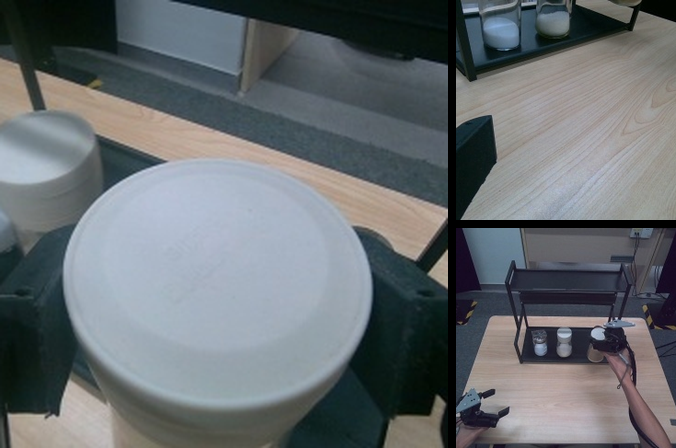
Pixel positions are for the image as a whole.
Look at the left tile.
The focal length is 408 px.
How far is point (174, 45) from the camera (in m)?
1.746
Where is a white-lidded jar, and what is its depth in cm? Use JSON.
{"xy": [219, 288], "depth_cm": 7.1}
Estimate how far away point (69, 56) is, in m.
1.978
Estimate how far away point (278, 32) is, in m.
1.767
